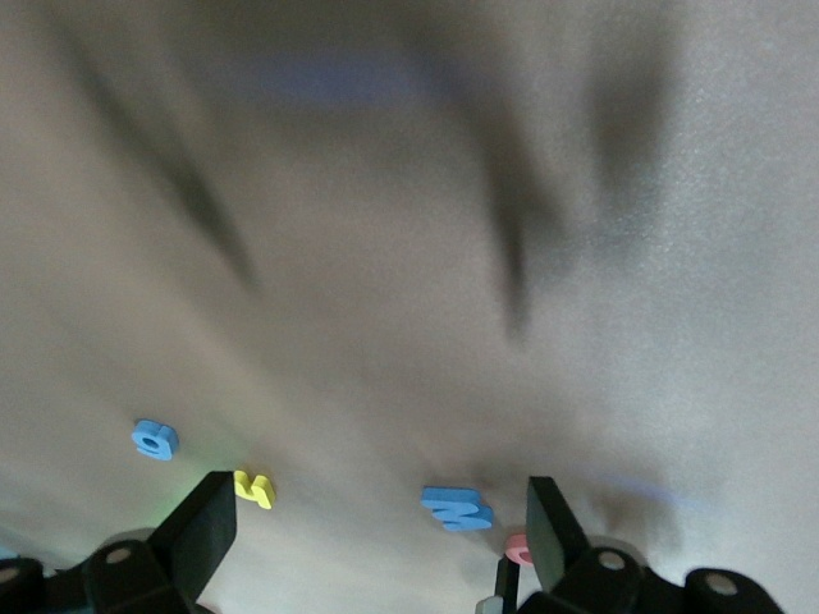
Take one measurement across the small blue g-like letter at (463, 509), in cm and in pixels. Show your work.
Actual span ≈ 3.3 cm
Opposite edges: (431, 509), (490, 509)
Apparent span = 490 - 431 = 59 px
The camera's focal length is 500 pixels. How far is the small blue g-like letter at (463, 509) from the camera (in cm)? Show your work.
Distance from the camera = focal length * actual span / apparent span = 500 * 3.3 / 59 = 28.0 cm
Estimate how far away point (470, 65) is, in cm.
11.3
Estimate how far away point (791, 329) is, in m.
0.148
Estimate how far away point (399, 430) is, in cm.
23.5
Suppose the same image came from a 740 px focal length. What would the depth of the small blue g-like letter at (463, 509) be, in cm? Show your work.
Distance from the camera = focal length * actual span / apparent span = 740 * 3.3 / 59 = 41.4 cm
